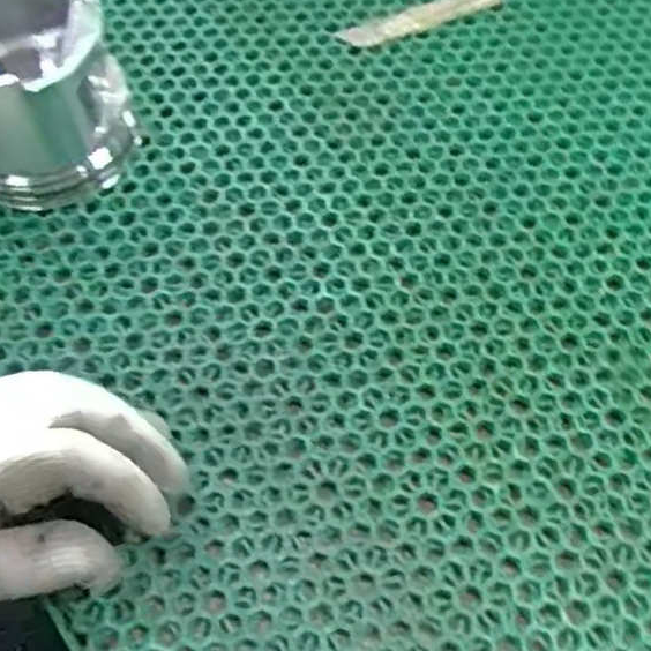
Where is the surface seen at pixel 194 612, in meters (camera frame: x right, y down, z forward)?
(-0.052, 0.114, 0.315)

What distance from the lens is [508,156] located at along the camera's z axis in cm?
43.3

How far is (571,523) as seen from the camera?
1.079ft

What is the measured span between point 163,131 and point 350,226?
0.118 metres

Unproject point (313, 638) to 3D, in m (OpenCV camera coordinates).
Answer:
(-0.005, 0.124, 0.309)

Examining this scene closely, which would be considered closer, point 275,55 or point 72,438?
point 72,438

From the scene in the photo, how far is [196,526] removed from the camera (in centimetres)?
33.4

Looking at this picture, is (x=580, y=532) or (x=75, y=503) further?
(x=580, y=532)

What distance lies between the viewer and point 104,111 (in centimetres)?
40.6

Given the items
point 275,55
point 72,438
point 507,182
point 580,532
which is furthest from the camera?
point 275,55

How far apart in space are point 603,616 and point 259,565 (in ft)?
0.460

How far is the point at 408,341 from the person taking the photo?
14.71 inches

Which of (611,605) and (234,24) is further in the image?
(234,24)

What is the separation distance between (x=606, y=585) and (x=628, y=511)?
34 millimetres

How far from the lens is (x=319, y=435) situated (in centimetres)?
35.2

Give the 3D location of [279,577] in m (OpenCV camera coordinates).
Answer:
(-0.018, 0.103, 0.322)

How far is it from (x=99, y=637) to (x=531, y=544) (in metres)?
0.177

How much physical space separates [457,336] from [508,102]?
157 millimetres

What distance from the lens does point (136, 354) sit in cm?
37.6

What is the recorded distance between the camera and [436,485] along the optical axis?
13.36 inches

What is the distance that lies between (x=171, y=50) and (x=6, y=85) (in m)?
0.142

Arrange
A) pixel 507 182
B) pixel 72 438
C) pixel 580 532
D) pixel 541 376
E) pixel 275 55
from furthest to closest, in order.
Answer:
pixel 275 55 → pixel 507 182 → pixel 541 376 → pixel 580 532 → pixel 72 438

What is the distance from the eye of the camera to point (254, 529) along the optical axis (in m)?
0.332
